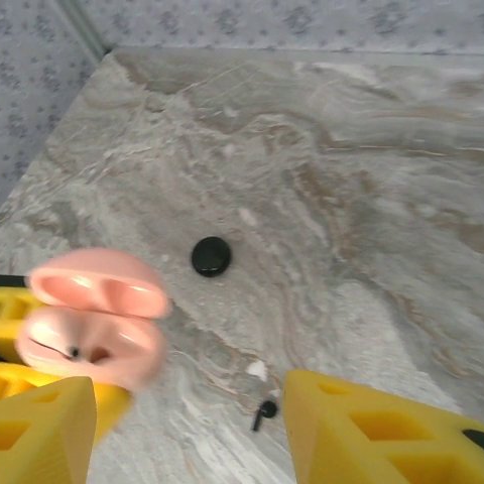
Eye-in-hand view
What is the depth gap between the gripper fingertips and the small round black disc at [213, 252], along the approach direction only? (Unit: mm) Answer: That'd be 330 millimeters.
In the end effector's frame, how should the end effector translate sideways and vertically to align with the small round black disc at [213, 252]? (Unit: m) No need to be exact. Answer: It's 0.03 meters right and 0.14 meters down.
